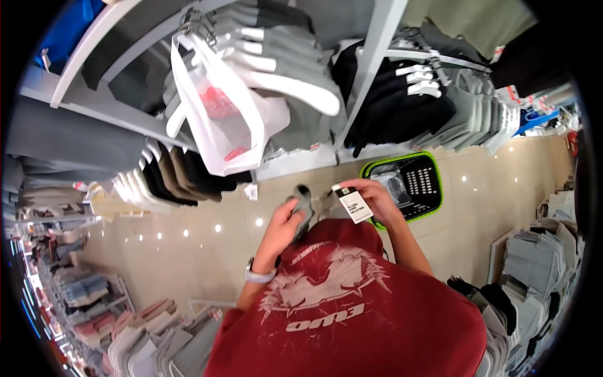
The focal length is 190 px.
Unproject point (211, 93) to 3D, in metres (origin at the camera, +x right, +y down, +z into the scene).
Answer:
(-0.164, -0.186, 0.299)

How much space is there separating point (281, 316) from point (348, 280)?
12.5 centimetres

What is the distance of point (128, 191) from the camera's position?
2.354ft

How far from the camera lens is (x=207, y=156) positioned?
0.319m

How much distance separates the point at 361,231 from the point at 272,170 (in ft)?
3.313

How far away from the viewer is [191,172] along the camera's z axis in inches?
27.60

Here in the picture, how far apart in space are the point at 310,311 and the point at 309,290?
5.3 cm

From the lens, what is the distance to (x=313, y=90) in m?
0.336

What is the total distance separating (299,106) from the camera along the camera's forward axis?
51.0 cm

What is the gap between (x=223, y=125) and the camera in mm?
529

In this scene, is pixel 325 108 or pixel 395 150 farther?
pixel 395 150

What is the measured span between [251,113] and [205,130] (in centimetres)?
8.9

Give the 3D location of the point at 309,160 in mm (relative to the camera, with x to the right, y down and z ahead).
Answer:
(71, -225, 1336)

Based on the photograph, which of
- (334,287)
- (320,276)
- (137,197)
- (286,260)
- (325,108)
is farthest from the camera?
(137,197)

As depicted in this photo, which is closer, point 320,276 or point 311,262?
point 320,276

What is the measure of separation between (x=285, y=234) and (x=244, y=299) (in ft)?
0.628

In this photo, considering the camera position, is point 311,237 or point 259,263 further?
point 311,237

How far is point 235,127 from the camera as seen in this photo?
0.534 metres

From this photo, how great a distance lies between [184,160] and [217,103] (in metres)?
0.445

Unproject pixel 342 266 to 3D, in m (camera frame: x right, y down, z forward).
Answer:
(0.078, 0.133, 0.324)

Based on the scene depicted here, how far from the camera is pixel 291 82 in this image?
318mm

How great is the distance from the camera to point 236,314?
0.295m

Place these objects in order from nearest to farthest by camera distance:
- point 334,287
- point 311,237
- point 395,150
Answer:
1. point 334,287
2. point 311,237
3. point 395,150
